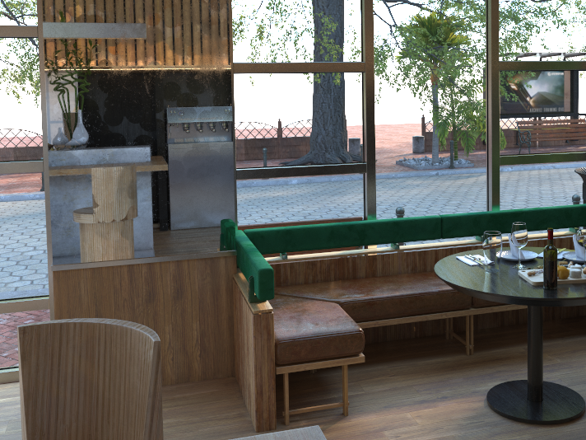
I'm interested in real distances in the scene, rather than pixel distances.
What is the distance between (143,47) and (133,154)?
621 millimetres

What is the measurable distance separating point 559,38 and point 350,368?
113 inches

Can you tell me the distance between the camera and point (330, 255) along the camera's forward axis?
497 cm

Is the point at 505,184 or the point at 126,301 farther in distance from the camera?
the point at 505,184

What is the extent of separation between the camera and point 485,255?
392cm

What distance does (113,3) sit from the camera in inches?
164

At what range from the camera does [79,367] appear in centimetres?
217

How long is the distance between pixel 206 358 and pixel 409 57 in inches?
95.1

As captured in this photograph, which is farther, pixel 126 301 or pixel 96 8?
pixel 126 301

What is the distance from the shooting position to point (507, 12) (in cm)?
514

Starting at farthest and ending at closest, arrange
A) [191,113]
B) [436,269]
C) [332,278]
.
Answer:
[332,278]
[191,113]
[436,269]

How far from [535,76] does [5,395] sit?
4096 mm

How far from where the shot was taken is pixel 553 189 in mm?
5459

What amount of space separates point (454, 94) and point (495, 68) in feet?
1.16

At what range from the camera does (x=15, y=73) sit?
178 inches

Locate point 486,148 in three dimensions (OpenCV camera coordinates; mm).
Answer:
(1423, -518, 5279)

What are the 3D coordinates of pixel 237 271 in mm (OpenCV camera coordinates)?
(-336, 311, 4633)

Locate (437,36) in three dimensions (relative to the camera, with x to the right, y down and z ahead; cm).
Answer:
(103, -130, 505)

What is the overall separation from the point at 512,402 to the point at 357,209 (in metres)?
1.71

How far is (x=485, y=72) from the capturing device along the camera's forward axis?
5181mm

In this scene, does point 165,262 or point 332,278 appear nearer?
point 165,262

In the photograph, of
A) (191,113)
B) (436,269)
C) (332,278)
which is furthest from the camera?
(332,278)

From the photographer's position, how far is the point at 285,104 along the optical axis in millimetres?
4907
